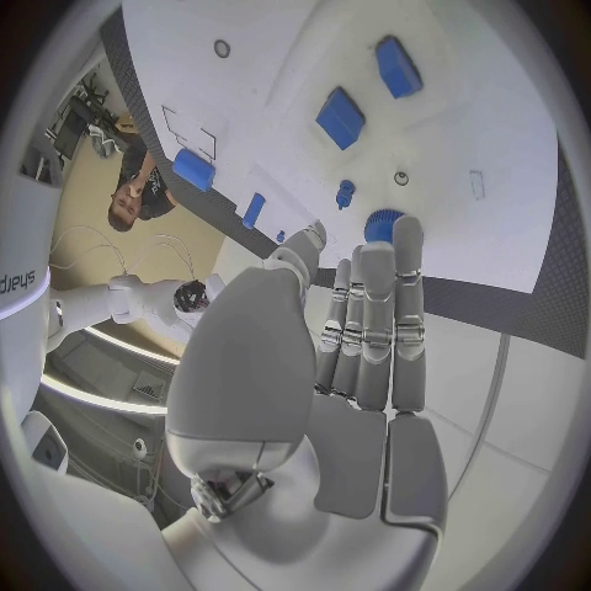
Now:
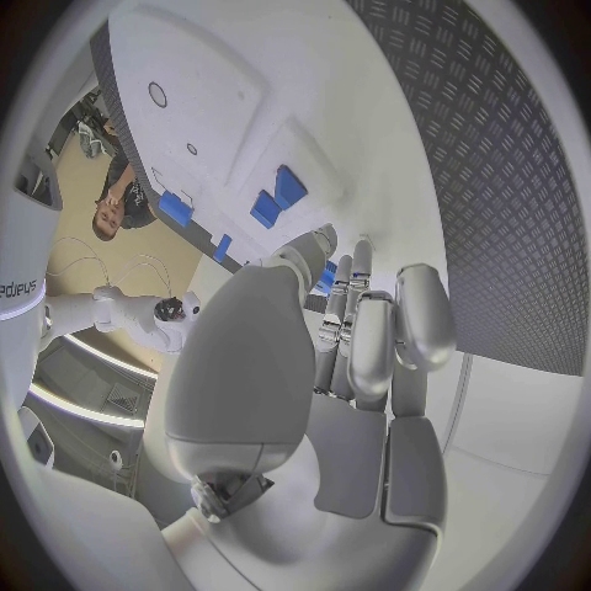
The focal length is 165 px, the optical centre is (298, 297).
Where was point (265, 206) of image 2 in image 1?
[341, 114]
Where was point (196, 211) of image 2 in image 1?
[218, 171]
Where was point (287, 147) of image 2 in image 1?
[397, 15]
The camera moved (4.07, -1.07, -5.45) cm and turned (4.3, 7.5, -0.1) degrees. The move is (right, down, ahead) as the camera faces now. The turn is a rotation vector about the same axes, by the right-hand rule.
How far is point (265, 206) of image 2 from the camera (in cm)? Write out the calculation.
In image 1: (341, 114)
Lens distortion: too large to triangulate
Depth ≈ 12.6 cm
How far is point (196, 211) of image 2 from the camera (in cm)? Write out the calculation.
In image 1: (218, 171)
Lens distortion: too large to triangulate
Depth ≈ 25.2 cm
